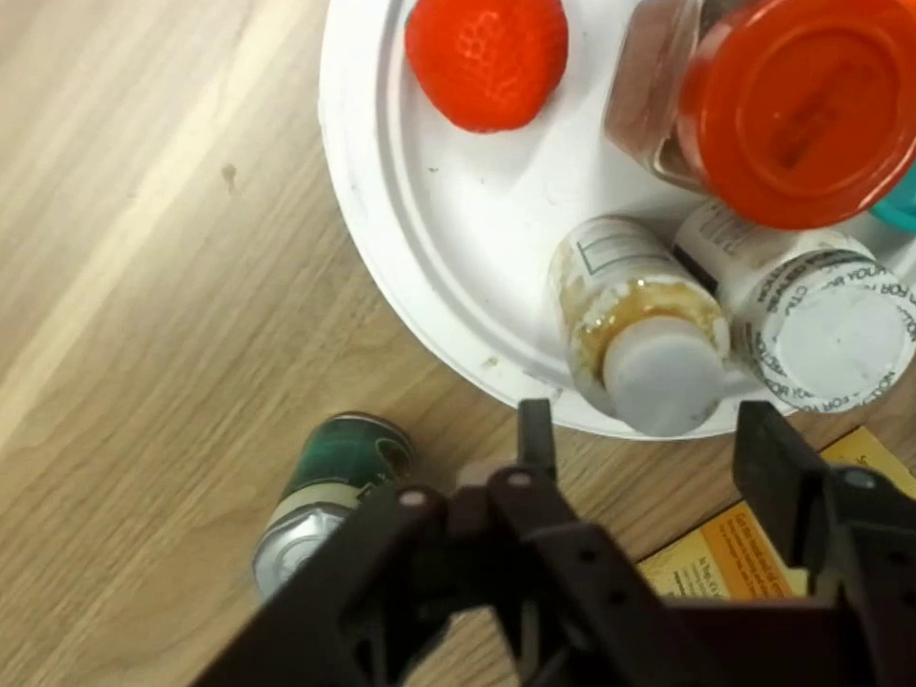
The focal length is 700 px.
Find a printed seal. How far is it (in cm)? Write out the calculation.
Pixel: (800, 297)
Edges: (765, 281), (895, 381)
Size in pixels = √((895 − 765)² + (381 − 281)²) = 164 px
Real size ≈ 4.0 cm
Distance = focal length × real size ÷ size in pixels = 700 × 4.0 ÷ 164 = 17.1 cm
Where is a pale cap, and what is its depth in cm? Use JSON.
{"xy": [666, 378], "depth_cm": 15.8}
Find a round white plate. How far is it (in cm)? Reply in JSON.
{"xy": [479, 220], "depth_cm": 23.8}
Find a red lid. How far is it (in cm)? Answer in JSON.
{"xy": [802, 111], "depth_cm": 12.4}
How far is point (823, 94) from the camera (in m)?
0.123
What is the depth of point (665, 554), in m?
0.291
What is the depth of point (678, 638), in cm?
7.8
